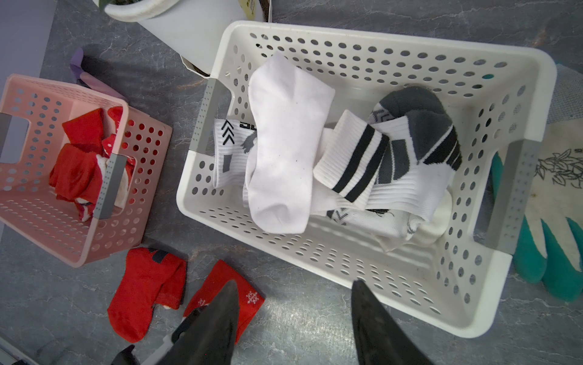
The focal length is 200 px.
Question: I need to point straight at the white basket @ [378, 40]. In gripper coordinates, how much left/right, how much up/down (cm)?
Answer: 8 centimeters to the right, 11 centimeters up

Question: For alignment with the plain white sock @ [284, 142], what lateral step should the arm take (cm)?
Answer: 1 centimeter to the left

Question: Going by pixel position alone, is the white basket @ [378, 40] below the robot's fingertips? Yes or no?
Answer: no

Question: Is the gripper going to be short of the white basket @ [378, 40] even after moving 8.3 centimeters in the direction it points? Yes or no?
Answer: yes

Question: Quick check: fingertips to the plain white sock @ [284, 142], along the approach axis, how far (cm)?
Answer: ~14 centimeters

